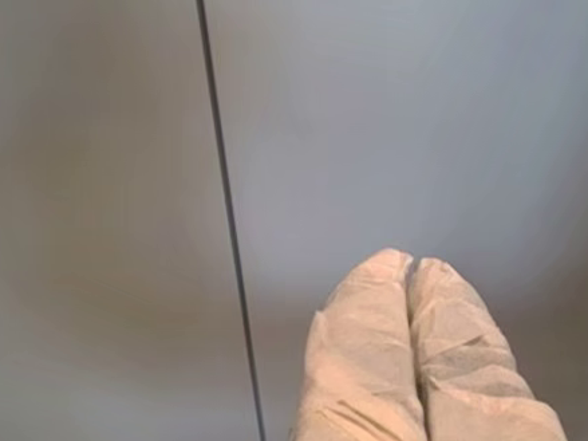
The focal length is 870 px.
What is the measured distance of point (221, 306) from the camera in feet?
2.170

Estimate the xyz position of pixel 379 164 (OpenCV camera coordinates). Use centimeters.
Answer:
(5.6, -3.6, 58.1)

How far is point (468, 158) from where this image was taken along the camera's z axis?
578 mm

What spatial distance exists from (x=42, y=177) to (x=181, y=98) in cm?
11.4

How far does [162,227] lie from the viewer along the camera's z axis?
24.26 inches

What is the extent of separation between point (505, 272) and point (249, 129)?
0.711 ft

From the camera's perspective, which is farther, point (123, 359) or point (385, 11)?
point (123, 359)

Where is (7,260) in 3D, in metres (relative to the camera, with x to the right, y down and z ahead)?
(-0.204, 0.030, 0.634)

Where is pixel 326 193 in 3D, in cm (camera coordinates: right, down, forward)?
(2.2, -1.7, 59.7)

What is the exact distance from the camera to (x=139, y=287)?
2.133 ft

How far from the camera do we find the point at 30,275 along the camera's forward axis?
64.3 centimetres

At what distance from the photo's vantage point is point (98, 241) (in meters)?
0.623

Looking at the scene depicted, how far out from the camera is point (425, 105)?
55.3 cm

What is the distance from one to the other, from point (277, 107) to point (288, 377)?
9.45 inches

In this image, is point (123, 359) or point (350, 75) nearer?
point (350, 75)

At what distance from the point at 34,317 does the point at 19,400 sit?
10.3cm

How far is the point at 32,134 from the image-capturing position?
571 mm

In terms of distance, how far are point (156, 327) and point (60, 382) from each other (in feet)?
0.344

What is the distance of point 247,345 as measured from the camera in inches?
27.00

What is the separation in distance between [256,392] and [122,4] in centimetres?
33.8
